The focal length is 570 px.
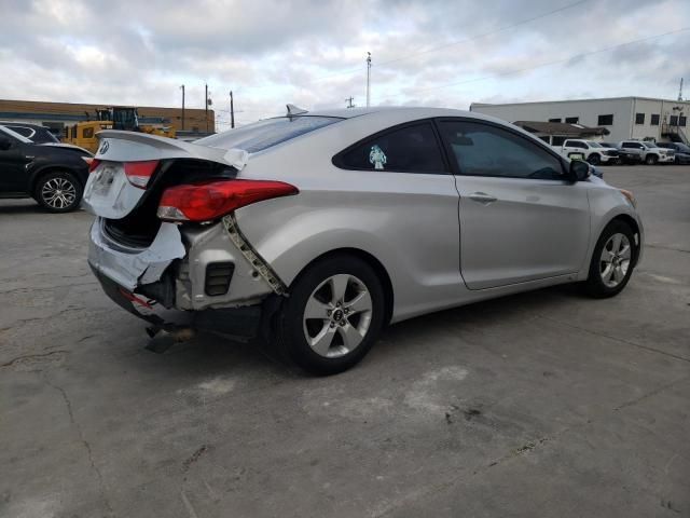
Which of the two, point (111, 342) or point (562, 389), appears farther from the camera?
point (111, 342)

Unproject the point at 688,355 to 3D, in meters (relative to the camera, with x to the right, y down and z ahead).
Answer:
(2.21, 0.62, 3.65)

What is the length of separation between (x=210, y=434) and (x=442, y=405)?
1.17m

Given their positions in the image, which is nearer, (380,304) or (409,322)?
(380,304)

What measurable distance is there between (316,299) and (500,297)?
6.19 ft

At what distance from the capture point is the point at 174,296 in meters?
2.77

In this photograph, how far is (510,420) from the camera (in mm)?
2797

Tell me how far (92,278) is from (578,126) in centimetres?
5417

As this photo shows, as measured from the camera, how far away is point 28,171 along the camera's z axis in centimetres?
938

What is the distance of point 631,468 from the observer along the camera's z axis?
2.41m

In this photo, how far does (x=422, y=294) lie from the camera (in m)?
3.51

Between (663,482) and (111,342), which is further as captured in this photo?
(111,342)

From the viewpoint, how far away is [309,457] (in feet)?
8.16

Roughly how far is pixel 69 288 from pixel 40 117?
60229 mm

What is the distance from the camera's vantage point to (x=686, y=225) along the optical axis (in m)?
9.50

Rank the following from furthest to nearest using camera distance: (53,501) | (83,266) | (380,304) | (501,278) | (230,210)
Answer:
(83,266) > (501,278) > (380,304) > (230,210) > (53,501)

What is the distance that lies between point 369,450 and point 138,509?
0.97 meters

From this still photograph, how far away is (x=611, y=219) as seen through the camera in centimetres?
466

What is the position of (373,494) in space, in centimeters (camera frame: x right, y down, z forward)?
(11, 93, 223)

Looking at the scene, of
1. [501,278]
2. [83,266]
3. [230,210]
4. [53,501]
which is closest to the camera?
[53,501]

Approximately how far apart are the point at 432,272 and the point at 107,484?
2125 millimetres

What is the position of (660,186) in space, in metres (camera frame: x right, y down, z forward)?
(10.31, -2.38, 18.55)

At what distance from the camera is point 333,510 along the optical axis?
7.01ft
